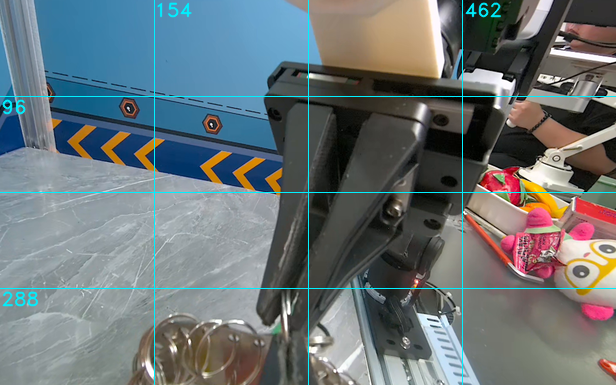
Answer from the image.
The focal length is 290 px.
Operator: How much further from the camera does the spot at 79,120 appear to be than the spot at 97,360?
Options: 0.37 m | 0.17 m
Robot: 0.37 m
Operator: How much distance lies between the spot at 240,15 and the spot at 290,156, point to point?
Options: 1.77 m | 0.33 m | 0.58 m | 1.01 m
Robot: 0.58 m
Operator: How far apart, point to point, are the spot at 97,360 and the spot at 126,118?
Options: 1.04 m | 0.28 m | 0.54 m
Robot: 0.54 m
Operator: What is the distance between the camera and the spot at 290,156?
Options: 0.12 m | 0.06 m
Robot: 0.12 m
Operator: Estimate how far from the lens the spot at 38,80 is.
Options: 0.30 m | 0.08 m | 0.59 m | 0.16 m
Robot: 0.59 m
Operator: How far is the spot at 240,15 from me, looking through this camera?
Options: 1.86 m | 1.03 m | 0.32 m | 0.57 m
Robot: 0.57 m
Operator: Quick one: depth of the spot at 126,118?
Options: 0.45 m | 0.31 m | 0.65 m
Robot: 0.65 m
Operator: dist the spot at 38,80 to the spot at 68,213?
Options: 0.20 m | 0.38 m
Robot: 0.38 m
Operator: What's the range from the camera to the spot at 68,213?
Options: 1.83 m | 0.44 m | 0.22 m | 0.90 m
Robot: 0.44 m
